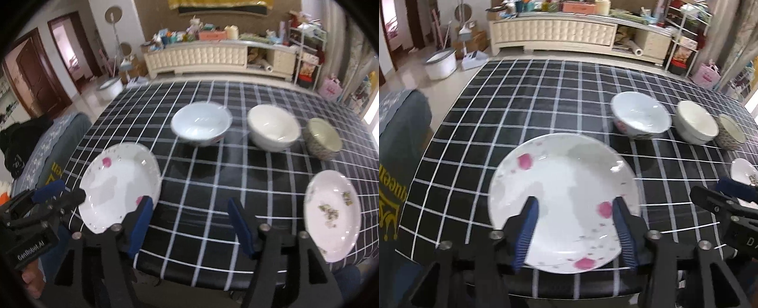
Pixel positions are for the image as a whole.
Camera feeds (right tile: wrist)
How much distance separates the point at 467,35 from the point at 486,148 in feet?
4.851

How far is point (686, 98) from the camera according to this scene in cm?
45.0

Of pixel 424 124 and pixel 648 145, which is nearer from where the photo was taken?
pixel 648 145

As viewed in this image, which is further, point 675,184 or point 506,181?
point 675,184

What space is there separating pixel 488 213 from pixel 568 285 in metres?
0.143

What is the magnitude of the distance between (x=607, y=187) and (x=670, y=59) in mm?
1813

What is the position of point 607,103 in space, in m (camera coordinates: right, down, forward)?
(0.087, -0.112, 0.381)

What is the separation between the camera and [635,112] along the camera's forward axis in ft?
1.099

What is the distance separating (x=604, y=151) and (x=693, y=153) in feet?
0.748

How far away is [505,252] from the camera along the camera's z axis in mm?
68

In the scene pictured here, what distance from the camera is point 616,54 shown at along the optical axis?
1.472 metres

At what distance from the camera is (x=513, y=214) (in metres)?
0.208

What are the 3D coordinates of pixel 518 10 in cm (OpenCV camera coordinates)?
(-43.7, -122.0, 111.9)

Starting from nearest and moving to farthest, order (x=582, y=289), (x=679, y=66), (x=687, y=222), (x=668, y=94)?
(x=582, y=289), (x=687, y=222), (x=668, y=94), (x=679, y=66)

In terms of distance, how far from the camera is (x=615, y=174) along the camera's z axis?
236 mm

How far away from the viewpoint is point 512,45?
1372mm

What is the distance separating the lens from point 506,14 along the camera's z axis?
111.6 centimetres
